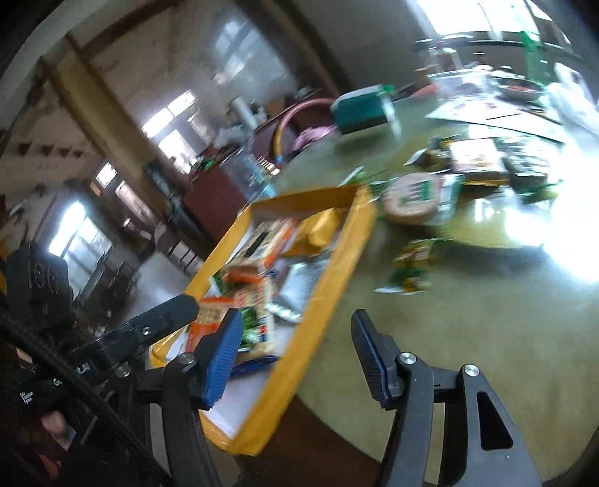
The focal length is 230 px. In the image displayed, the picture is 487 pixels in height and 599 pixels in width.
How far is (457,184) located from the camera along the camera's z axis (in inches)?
8.01

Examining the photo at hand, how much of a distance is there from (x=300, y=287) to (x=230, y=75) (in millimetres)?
1584

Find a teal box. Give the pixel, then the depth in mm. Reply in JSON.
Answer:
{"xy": [361, 107], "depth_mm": 441}

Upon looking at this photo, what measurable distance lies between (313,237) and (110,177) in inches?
190.50

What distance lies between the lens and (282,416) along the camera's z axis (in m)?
0.192

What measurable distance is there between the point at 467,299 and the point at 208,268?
13.74 inches

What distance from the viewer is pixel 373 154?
0.396 m

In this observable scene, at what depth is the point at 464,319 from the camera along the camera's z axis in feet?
0.534

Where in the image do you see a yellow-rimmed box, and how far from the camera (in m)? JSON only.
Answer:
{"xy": [330, 277], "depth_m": 0.199}

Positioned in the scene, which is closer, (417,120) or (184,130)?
(417,120)

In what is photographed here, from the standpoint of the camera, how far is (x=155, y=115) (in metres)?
1.038

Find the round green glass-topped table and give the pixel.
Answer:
[468, 337]

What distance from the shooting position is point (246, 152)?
20.76 inches

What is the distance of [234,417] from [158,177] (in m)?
1.329

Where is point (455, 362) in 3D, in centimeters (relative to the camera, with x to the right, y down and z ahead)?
(13.3, 9.1, 14.5)

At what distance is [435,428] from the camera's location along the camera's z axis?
0.384ft

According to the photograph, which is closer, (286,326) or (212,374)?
(212,374)

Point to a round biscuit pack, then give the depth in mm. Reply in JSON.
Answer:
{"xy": [412, 200], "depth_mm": 221}

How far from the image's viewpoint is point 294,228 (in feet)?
1.096

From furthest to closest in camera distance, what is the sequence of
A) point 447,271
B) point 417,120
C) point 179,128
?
1. point 179,128
2. point 417,120
3. point 447,271

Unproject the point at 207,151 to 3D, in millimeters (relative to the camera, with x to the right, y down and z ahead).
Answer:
(-563, -649, 1287)
